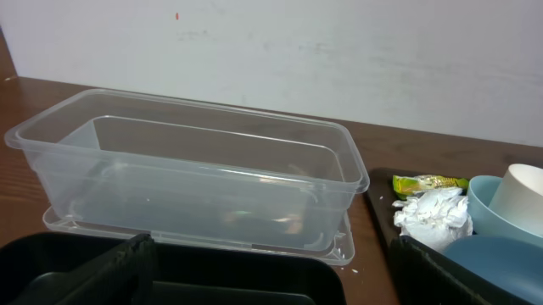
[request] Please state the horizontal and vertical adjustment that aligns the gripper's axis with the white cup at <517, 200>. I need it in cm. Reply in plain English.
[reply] Shift 28.2cm right and 11.5cm down.
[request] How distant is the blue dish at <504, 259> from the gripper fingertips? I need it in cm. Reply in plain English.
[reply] That's about 31.3cm.
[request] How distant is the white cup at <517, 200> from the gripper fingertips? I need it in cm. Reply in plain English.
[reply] That's about 35.7cm.
